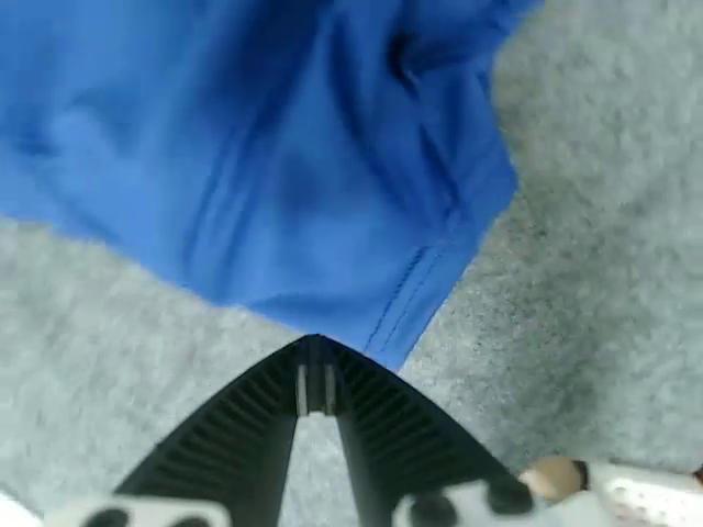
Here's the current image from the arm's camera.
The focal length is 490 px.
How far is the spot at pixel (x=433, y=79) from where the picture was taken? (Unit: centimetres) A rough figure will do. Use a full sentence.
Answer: Looking through the camera, the spot at pixel (x=433, y=79) is about 16 centimetres away.
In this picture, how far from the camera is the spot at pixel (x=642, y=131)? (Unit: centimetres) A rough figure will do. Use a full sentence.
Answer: The camera sees the spot at pixel (x=642, y=131) at a depth of 18 centimetres.
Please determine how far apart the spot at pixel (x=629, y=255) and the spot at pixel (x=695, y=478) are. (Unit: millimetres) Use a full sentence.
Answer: The distance separating the spot at pixel (x=629, y=255) and the spot at pixel (x=695, y=478) is roughly 125 millimetres.
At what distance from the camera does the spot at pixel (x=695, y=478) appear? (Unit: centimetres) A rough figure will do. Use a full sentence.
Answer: The z-distance from the camera to the spot at pixel (x=695, y=478) is 23 centimetres.
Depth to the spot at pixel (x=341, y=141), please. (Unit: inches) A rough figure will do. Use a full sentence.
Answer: Relative to the camera, the spot at pixel (x=341, y=141) sits at a depth of 6 inches.
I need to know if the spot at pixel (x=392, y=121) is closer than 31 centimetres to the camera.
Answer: yes
